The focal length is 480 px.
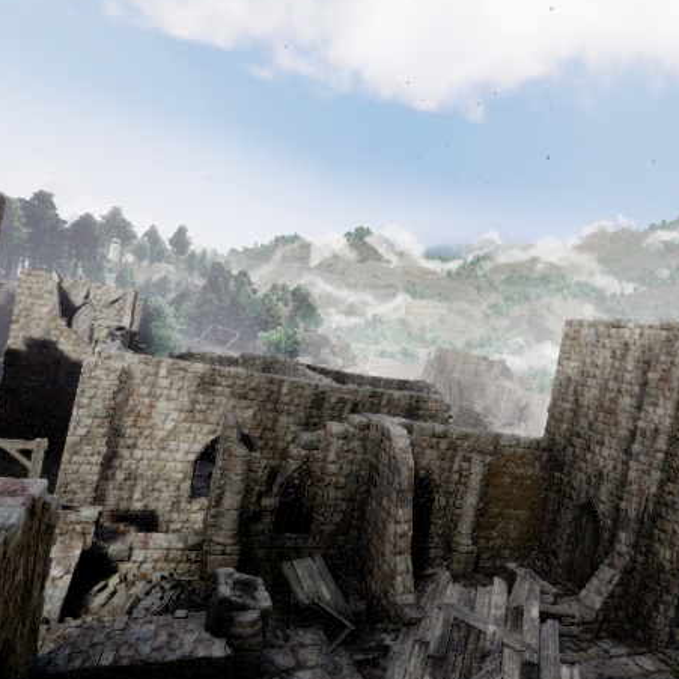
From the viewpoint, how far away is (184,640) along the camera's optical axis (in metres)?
11.4

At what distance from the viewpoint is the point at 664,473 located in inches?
672

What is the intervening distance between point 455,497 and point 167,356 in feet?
60.2

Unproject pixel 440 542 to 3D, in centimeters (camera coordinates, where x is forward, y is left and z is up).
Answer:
(2022, -445, -885)

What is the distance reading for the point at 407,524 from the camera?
16.2 metres

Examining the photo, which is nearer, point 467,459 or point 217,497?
point 217,497

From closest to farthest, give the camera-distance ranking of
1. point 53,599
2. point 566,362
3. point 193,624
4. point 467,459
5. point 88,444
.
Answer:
point 193,624, point 53,599, point 88,444, point 467,459, point 566,362

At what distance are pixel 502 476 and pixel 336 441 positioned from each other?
8227 mm

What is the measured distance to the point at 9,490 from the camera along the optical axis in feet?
23.7

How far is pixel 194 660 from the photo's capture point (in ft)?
36.0

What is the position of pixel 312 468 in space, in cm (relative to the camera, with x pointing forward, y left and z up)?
(1821, 92, -496)

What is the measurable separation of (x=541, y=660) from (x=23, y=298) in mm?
31657

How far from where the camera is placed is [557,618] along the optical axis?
1515cm

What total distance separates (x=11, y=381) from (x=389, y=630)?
2674 cm

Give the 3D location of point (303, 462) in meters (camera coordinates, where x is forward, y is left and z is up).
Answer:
(18.02, 1.24, -4.68)

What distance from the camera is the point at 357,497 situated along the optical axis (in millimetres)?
18636

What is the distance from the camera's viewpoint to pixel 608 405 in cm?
2006

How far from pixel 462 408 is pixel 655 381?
88.6 ft

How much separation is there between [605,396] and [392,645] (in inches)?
545

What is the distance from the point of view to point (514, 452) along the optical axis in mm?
21173

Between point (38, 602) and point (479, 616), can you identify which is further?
point (479, 616)

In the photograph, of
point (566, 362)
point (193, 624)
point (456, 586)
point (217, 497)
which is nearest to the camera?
point (193, 624)
